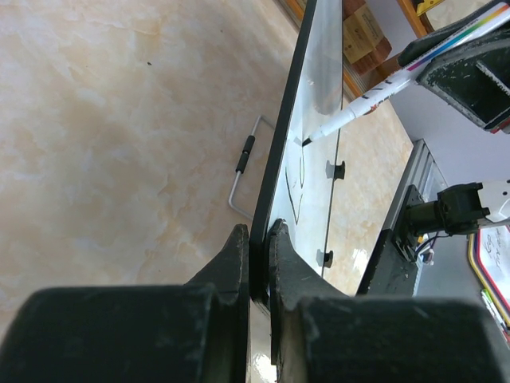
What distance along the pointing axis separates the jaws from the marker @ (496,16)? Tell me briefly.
About 9.4 centimeters.
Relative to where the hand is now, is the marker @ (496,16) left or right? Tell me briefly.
Right, I think.
